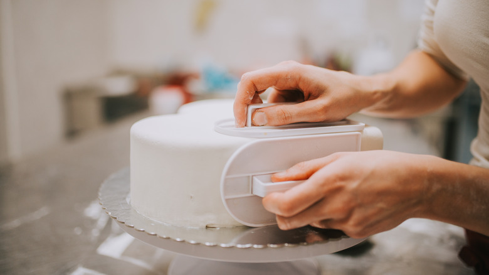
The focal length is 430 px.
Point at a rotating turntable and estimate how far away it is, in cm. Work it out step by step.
Pixel: (247, 196)
Edges: (149, 243), (380, 148)
Size in pixels = √((380 - 149)² + (243 - 148)²) = 250 px
Physical size ≈ 23.7 cm
Depth = focal length × physical size / size in pixels = 430 × 23.7 / 250 = 40.8 cm
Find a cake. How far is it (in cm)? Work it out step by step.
Pixel: (202, 163)
Edges: (130, 174), (380, 142)
Size in pixels = √((380 - 130)² + (174 - 142)²) = 252 px
Physical size ≈ 25.0 cm
Depth = focal length × physical size / size in pixels = 430 × 25.0 / 252 = 42.7 cm
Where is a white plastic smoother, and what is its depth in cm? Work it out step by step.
Pixel: (281, 158)
Edges: (220, 189), (373, 127)
Size in pixels = √((373 - 220)² + (189 - 127)²) = 165 px
Physical size ≈ 15.8 cm
Depth = focal length × physical size / size in pixels = 430 × 15.8 / 165 = 41.2 cm
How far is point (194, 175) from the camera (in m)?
0.418
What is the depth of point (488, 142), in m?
0.542
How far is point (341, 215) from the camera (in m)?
0.365
